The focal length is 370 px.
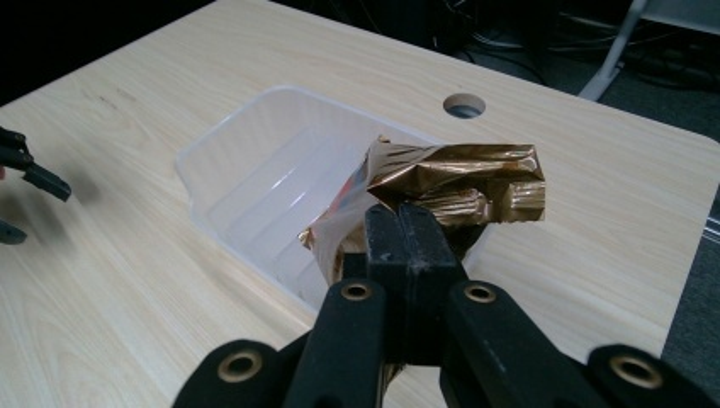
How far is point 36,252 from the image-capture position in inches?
14.32

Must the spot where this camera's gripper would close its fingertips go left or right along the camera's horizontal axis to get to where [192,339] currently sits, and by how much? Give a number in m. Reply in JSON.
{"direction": "left", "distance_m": 0.142}

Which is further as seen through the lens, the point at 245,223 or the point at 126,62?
the point at 126,62

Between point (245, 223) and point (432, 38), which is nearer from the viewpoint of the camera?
point (245, 223)

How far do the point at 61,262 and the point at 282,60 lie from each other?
0.369 metres

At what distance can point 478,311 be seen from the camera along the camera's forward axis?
0.212ft

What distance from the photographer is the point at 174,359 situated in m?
0.284

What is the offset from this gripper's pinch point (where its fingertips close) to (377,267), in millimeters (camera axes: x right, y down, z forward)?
(-5, 7, -35)

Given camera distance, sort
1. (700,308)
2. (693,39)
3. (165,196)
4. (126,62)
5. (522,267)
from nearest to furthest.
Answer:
(522,267)
(165,196)
(126,62)
(700,308)
(693,39)

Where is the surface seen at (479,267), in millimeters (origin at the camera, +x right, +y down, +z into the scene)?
(100, 53, 306)

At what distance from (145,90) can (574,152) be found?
55.9 centimetres

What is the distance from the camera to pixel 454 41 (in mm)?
1606

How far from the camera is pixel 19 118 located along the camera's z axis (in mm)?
518

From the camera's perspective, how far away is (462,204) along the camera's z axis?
0.383 feet

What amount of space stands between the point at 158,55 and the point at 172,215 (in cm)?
35.3

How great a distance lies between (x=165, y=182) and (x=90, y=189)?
0.292 ft

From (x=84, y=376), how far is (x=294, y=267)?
0.179 metres

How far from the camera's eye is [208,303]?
1.020 ft

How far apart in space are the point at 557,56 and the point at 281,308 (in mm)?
1734

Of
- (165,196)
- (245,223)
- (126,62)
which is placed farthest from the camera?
(126,62)

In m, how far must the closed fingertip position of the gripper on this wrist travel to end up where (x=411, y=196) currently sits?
0.018

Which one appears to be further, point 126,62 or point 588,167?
point 126,62

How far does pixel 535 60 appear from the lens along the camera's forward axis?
1467 mm

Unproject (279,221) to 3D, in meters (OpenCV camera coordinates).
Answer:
(-0.077, 0.017, 0.356)

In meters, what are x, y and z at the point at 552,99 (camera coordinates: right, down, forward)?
(0.225, -0.121, 0.428)

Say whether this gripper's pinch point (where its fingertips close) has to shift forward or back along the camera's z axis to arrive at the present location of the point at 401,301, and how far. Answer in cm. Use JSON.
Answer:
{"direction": "back", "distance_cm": 3.4}

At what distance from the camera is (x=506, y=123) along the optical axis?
1.346 feet
